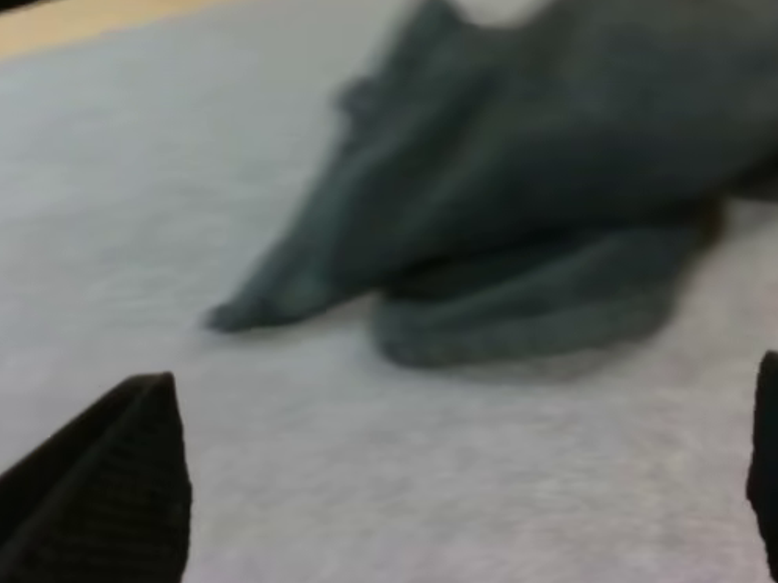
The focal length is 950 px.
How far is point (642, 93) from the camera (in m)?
0.35
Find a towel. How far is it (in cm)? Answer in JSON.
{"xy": [606, 182], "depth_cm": 35.4}
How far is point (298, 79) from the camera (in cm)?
51.7
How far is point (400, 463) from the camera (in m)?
0.39
